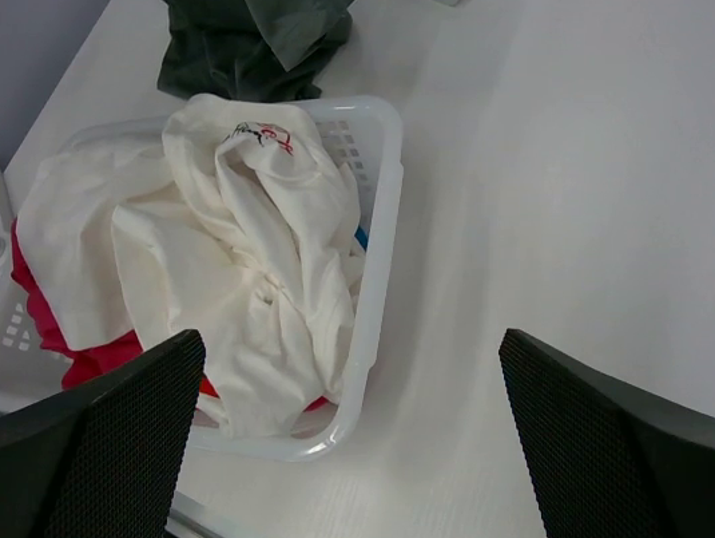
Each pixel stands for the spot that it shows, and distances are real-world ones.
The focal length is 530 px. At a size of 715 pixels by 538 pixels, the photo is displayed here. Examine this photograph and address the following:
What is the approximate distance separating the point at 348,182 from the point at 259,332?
0.132 meters

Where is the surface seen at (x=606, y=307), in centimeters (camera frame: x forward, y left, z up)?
(37.8, -18.0, -2.8)

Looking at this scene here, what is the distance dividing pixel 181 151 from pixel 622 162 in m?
0.340

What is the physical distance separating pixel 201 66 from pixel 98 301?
0.381m

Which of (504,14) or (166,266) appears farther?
(504,14)

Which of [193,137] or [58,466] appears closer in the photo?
[58,466]

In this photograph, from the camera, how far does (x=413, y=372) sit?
0.405 m

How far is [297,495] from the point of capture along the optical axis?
39.8 cm

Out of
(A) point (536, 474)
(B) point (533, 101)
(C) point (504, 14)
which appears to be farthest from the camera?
(C) point (504, 14)

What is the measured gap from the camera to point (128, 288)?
346mm

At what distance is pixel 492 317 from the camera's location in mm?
402

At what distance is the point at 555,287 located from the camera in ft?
1.298

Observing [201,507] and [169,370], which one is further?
[201,507]

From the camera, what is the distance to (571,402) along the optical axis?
10.2cm

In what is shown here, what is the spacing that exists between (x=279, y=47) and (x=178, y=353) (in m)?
0.279

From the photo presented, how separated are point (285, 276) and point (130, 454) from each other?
239 millimetres

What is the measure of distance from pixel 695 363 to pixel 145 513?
1.177ft

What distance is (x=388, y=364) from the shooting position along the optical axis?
1.360ft

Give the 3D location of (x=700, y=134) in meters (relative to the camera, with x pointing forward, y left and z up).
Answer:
(0.403, -0.266, 0.104)

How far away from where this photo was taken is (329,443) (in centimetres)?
29.7

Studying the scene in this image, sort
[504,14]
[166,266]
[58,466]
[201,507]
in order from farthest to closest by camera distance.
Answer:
[504,14], [201,507], [166,266], [58,466]

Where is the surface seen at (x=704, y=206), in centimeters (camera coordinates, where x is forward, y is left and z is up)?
(38.2, -25.5, 4.6)

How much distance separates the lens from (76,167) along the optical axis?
0.384m
